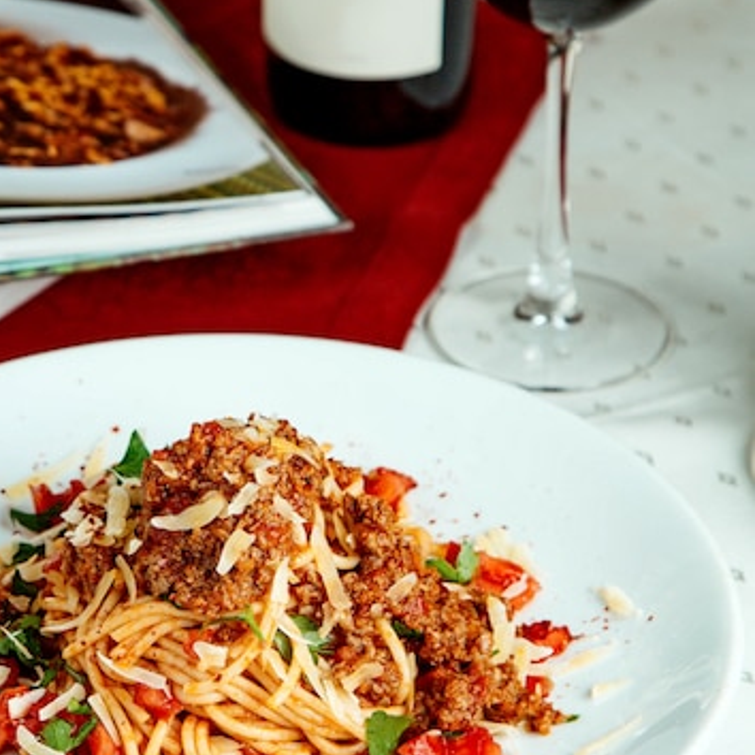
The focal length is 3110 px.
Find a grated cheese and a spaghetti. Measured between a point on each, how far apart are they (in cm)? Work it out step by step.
Grated cheese: at (329, 568), depth ≈ 85.1 cm
Spaghetti: at (231, 640), depth ≈ 84.1 cm
Difference in the image plane ≈ 3.3 cm
Depth difference = 85.1 - 84.1 = 1.0 cm
Total distance = √(difference in the image plane² + depth difference²) = √(3.3² + 1.0²) = 3.4 cm
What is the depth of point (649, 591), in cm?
86.7
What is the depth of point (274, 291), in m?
1.094
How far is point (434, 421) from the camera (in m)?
0.949
